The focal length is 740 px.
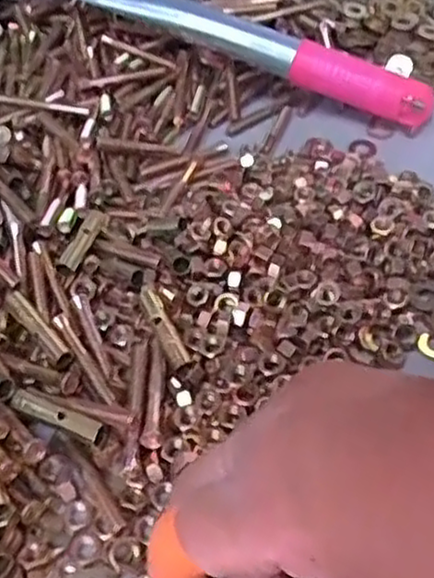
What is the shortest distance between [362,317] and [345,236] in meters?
0.044

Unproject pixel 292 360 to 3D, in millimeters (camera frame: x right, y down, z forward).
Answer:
(33, 31, 319)

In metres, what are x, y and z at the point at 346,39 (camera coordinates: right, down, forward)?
(0.085, -0.165, 0.481)

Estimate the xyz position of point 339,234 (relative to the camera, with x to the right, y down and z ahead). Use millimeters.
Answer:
(60, -27, 360)

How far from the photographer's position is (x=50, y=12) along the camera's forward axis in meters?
0.518

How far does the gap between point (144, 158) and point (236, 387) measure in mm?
176

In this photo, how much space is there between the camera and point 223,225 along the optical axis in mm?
372

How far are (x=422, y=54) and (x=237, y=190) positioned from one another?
7.00 inches

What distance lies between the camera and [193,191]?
0.405m

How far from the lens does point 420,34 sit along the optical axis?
477 millimetres

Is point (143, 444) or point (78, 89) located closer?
point (143, 444)

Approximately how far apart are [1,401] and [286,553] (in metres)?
0.147

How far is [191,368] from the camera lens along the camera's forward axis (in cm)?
32.1

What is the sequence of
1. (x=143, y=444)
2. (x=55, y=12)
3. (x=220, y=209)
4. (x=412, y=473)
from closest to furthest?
(x=412, y=473) → (x=143, y=444) → (x=220, y=209) → (x=55, y=12)

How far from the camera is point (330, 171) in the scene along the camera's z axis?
39.1 centimetres

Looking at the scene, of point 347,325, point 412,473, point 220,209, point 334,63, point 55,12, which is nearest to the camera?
point 412,473

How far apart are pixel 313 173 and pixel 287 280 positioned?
0.077m

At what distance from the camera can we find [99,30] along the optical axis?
486 millimetres

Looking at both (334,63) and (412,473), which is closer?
(412,473)

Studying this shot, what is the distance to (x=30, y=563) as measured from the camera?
271 millimetres

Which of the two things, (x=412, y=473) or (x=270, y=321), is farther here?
(x=270, y=321)

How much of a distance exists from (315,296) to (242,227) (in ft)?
0.176

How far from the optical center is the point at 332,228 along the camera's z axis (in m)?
0.361
